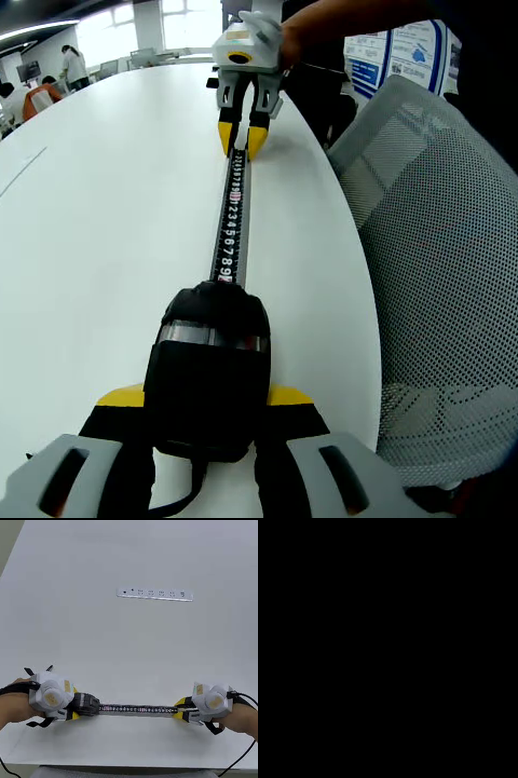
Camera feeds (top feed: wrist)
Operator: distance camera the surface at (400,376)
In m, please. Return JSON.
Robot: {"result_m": 0.156}
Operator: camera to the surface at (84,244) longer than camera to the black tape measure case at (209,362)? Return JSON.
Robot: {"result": true}
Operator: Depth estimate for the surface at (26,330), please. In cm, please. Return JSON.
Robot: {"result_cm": 11.9}
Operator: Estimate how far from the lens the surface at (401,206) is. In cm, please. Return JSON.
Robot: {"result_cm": 22.5}
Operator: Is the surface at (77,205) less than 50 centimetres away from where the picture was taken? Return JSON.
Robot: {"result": true}
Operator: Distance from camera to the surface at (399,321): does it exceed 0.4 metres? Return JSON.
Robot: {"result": false}
